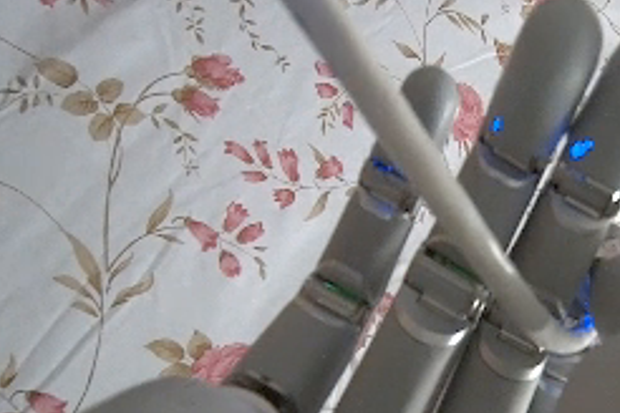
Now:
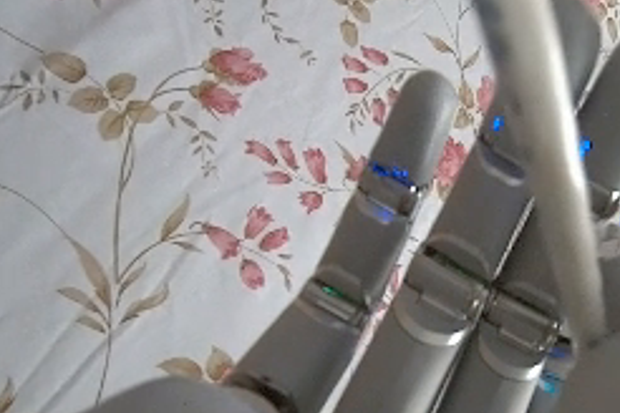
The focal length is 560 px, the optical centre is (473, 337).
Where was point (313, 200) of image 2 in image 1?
[286, 197]
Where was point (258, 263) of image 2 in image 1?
[235, 254]
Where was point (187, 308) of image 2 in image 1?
[171, 294]
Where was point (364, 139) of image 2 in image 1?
[334, 140]
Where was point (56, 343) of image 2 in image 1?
[53, 325]
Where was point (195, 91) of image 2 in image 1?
[177, 95]
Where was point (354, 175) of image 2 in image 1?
[325, 173]
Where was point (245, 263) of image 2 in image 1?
[224, 254]
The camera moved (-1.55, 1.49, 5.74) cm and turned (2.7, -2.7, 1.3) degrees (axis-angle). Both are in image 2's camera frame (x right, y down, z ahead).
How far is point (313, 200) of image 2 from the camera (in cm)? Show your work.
Match in image 1: (286, 197)
Lens distortion: small, but non-square pixels can throw off triangulation
Depth by eye ≈ 45.8 cm
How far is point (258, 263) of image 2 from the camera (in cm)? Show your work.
Match in image 1: (235, 254)
Lens distortion: small, but non-square pixels can throw off triangulation
Depth by eye ≈ 43.1 cm
